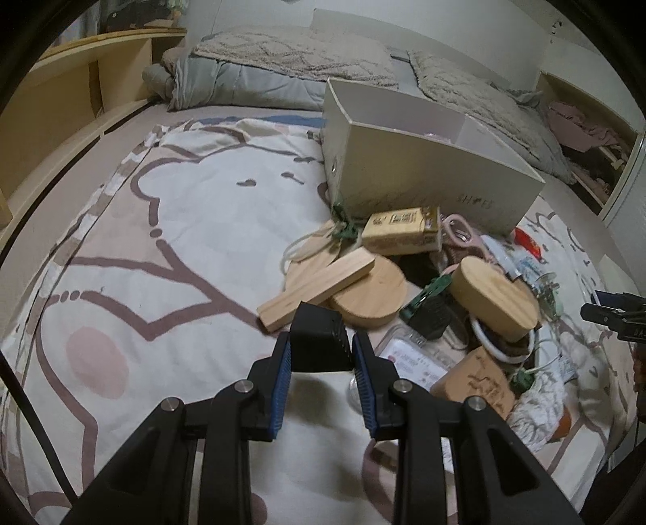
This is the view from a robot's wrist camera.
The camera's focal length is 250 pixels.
Express the location of the round wooden disc relative to the camera as a 3D vector in mm, with the axes being x right, y down, z forward.

(42, 13, 192)

Suppose the camera sits at the origin with axes x right, y down, z forward. Where, in mm, is the yellow packet?

(70, -37, 209)

Tell me the coordinates of the wooden bar in the camera's frame of reference, where the axes are x right, y down, z forward, in mm.

(-2, 6, 181)

